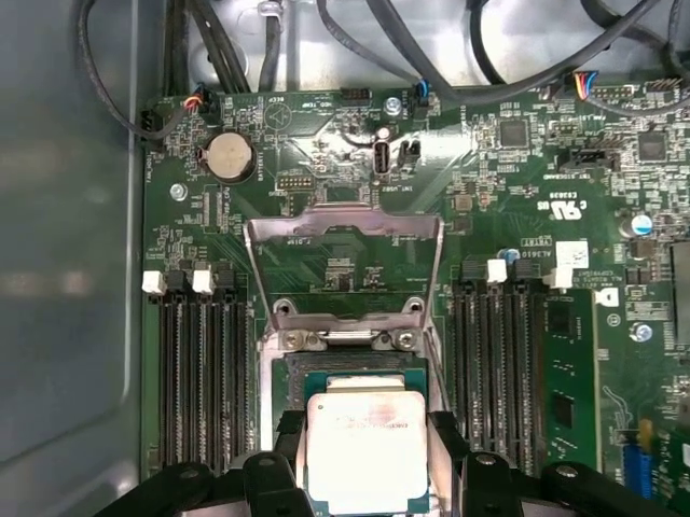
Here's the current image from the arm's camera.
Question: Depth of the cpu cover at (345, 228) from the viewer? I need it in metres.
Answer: 0.184 metres

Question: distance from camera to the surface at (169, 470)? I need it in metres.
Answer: 0.107 metres

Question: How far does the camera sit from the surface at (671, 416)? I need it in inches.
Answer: 6.8 inches

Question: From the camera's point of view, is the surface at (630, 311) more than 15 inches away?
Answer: no

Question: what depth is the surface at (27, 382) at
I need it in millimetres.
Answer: 125 millimetres

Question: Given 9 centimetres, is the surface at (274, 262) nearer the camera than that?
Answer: no

